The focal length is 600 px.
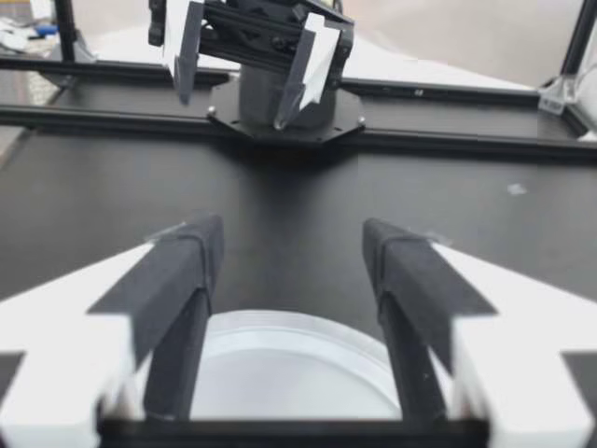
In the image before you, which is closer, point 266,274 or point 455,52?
point 266,274

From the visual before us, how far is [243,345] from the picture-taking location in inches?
17.64

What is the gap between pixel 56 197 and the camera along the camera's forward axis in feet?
1.994

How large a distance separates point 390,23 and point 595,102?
14.44 inches

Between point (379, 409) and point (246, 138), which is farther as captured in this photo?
point (246, 138)

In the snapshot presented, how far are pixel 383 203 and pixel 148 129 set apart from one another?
313mm

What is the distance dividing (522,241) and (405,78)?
1.540ft

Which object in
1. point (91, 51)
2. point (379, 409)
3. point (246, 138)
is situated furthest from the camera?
point (91, 51)

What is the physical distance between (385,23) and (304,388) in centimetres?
80.5

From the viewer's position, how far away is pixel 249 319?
1.526 feet

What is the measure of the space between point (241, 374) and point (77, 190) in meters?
0.308

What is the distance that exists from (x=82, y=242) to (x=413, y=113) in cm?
52.7

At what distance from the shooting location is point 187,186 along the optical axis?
2.122 feet

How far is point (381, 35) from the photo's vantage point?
1.065 m

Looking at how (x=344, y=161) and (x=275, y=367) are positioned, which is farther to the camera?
(x=344, y=161)

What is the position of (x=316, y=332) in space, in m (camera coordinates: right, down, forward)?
(0.016, 0.078, 0.462)

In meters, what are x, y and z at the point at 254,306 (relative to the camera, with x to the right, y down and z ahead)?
(-0.034, 0.061, 0.492)

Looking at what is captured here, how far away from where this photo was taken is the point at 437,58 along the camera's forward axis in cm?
104.5

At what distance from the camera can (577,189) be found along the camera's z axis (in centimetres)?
71.9

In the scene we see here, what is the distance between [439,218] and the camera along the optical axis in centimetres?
63.4

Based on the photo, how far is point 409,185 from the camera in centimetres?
69.3

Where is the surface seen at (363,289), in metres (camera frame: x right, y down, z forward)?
(0.059, 0.050, 0.521)

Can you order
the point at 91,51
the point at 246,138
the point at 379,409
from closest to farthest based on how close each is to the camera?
the point at 379,409 < the point at 246,138 < the point at 91,51
